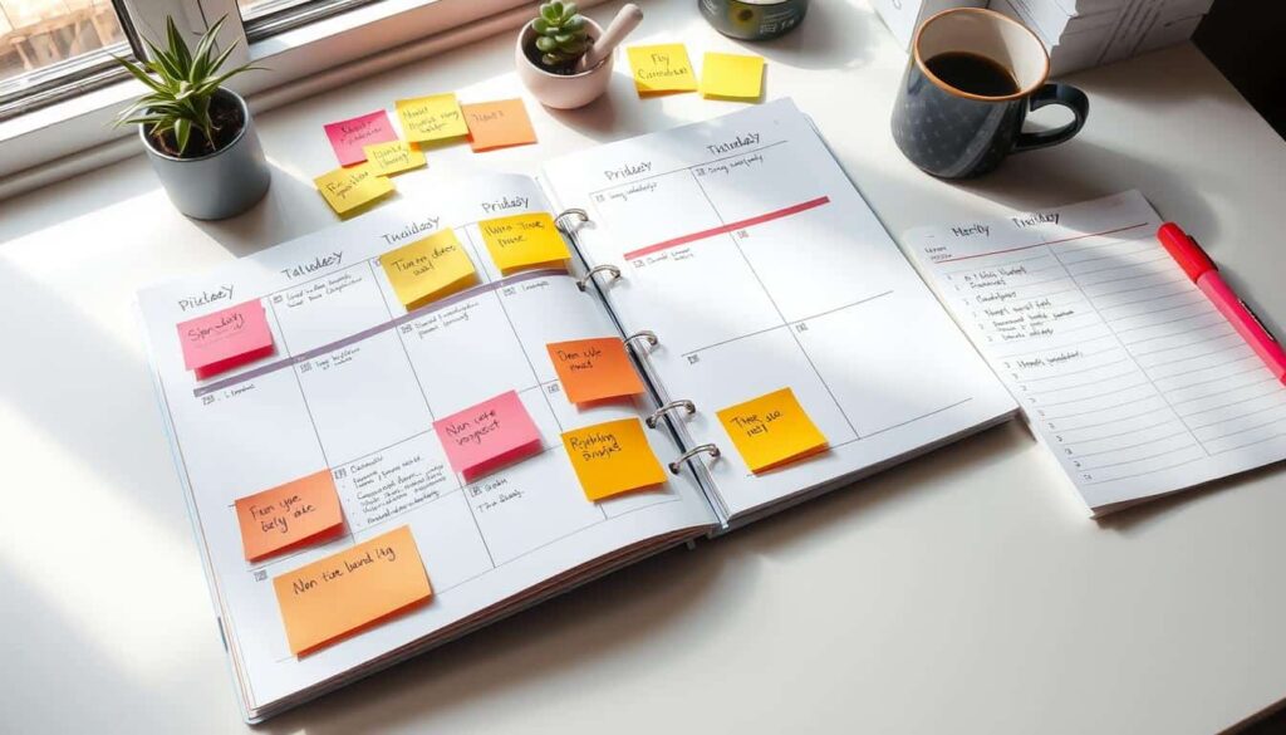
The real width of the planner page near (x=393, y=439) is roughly 22.5 centimetres.
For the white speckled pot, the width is 5.5 centimetres.
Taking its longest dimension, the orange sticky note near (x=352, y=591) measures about 6.8 centimetres.
